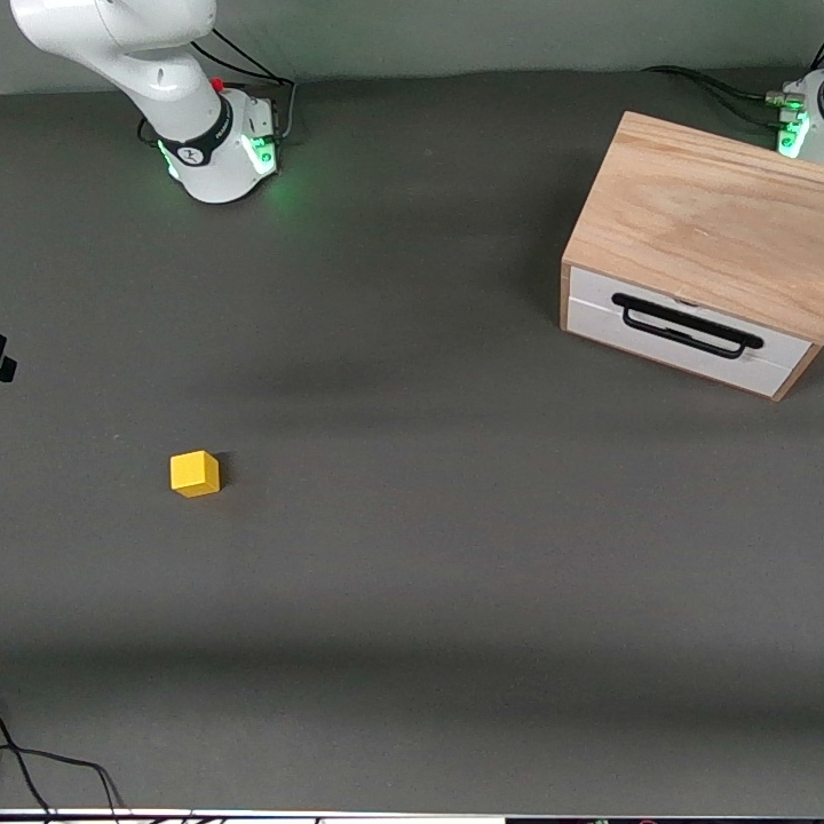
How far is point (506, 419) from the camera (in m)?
1.111
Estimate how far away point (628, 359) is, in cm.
113.3
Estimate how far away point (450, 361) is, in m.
1.152
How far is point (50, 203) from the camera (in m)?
1.286
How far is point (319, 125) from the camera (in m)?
1.317
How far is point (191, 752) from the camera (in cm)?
96.8
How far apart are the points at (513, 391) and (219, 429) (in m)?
0.447
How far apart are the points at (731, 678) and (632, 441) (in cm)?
34.5
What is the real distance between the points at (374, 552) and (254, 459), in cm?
23.3
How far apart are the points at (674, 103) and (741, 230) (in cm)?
45.7
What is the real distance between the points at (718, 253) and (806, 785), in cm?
67.4
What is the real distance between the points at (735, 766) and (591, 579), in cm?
28.8
